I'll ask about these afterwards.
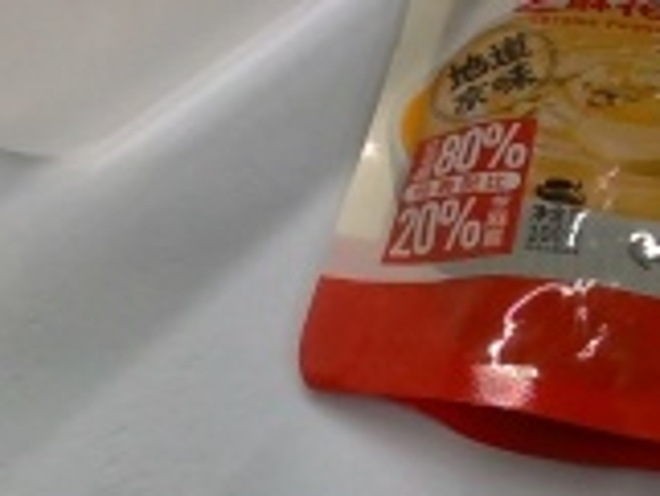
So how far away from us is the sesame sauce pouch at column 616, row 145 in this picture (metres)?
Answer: From where the picture was taken, the sesame sauce pouch at column 616, row 145 is about 0.154 metres away.
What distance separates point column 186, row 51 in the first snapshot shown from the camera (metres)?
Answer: The depth of point column 186, row 51 in the first snapshot shown is 0.184 metres.
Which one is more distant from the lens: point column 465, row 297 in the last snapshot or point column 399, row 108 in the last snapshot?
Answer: Depth comparison of point column 465, row 297 in the last snapshot and point column 399, row 108 in the last snapshot: the farther is point column 399, row 108 in the last snapshot.
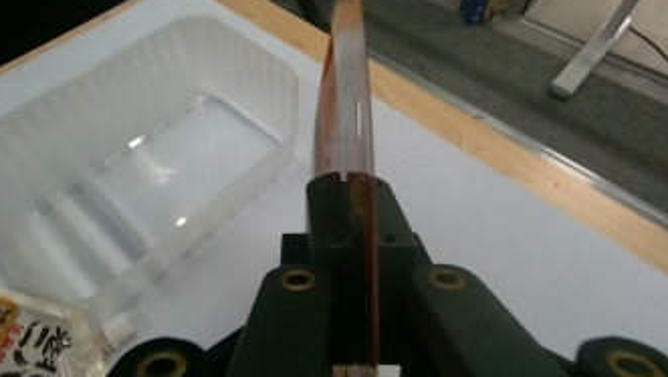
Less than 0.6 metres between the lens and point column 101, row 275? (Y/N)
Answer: Y
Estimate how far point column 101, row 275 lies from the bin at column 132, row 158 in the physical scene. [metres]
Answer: Taking depth into account, the bin at column 132, row 158 and point column 101, row 275 are 0.115 metres apart.
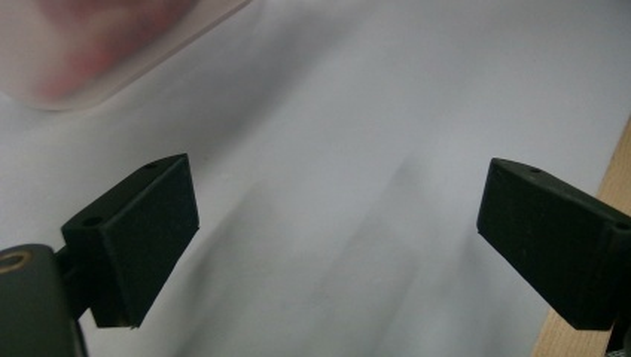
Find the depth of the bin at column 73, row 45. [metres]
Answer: The bin at column 73, row 45 has a depth from the camera of 0.113 metres.
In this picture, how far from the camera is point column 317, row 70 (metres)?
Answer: In this image, the depth of point column 317, row 70 is roughly 0.152 metres.
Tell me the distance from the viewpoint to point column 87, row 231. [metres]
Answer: The estimated depth of point column 87, row 231 from the camera is 0.060 metres.
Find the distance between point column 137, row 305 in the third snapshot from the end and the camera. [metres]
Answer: The z-distance from the camera to point column 137, row 305 in the third snapshot from the end is 0.162 metres.
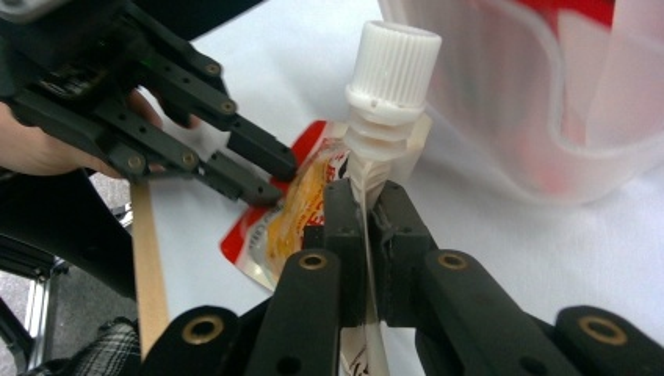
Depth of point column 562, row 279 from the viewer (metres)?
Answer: The distance between the lens and point column 562, row 279 is 0.129 metres.
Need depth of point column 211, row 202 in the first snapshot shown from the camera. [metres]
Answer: Along the camera's viewing axis, point column 211, row 202 in the first snapshot shown is 0.175 metres out.
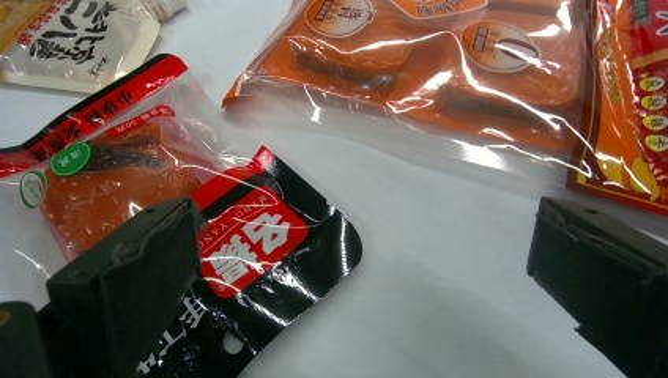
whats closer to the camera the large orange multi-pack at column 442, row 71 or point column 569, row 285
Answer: Of the two, the large orange multi-pack at column 442, row 71 and point column 569, row 285, the one nearest the camera is point column 569, row 285.
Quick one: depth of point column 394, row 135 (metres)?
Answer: From the lens, point column 394, row 135 is about 0.170 metres away.
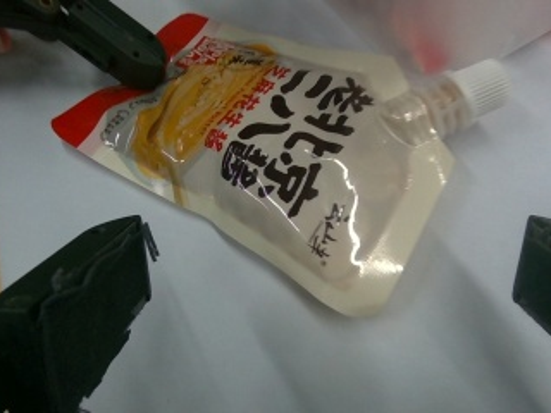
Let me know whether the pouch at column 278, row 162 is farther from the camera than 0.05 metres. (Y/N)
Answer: Y
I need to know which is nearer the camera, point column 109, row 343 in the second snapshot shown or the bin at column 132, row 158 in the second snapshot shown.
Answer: Point column 109, row 343 in the second snapshot shown and the bin at column 132, row 158 in the second snapshot shown differ in depth, and the closer of them is point column 109, row 343 in the second snapshot shown.
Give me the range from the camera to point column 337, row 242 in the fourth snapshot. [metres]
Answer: As far as I can tell, point column 337, row 242 in the fourth snapshot is 0.080 metres from the camera.
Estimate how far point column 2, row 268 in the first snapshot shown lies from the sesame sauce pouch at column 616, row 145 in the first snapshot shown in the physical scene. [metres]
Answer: The vector from the sesame sauce pouch at column 616, row 145 in the first snapshot shown to point column 2, row 268 in the first snapshot shown has a length of 0.113 metres.
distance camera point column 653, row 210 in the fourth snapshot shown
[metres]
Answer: Point column 653, row 210 in the fourth snapshot shown lies at roughly 0.131 metres from the camera.
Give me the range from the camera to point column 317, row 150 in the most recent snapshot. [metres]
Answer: The distance from the camera to point column 317, row 150 in the most recent snapshot is 0.129 metres.
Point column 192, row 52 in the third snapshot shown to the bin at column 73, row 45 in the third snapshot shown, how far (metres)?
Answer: Taking depth into account, point column 192, row 52 in the third snapshot shown and the bin at column 73, row 45 in the third snapshot shown are 0.049 metres apart.
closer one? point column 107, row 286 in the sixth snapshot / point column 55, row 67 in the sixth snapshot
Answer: Point column 107, row 286 in the sixth snapshot and point column 55, row 67 in the sixth snapshot differ in depth, and the closer of them is point column 107, row 286 in the sixth snapshot.
